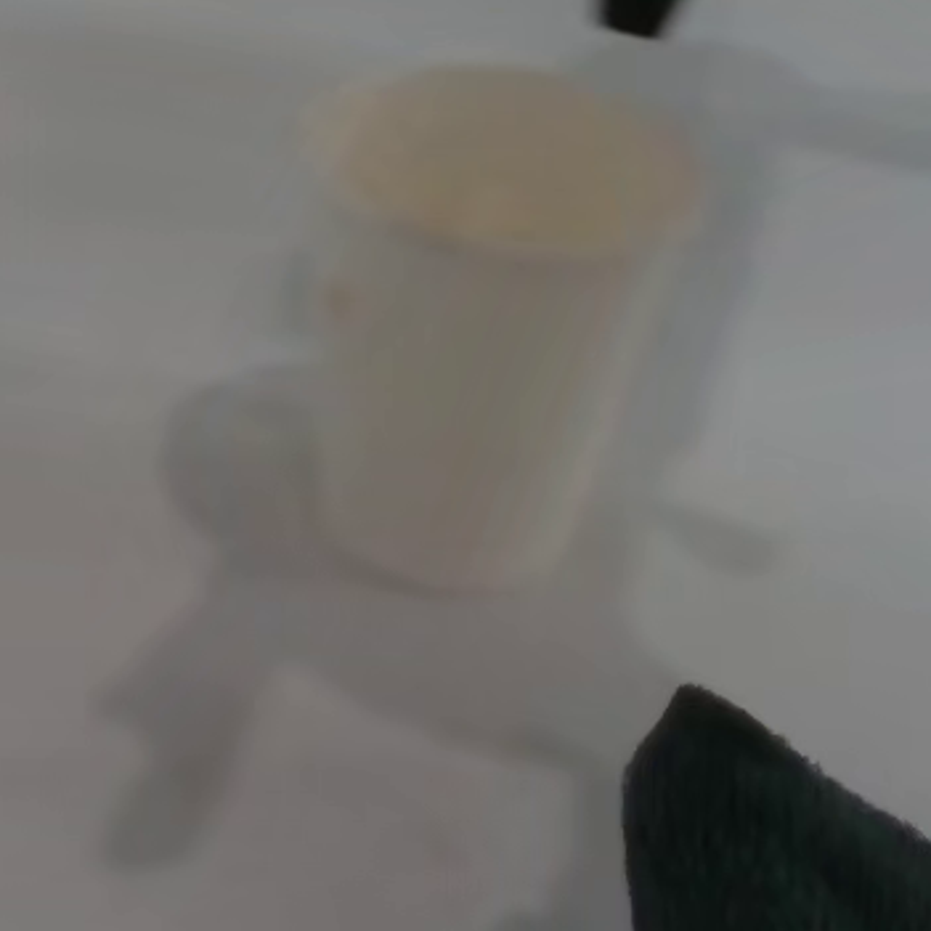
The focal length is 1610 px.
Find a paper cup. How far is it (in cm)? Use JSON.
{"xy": [492, 324], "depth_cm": 27.2}
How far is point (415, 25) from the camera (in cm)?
53.6
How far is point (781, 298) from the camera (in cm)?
42.1
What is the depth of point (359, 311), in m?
0.28
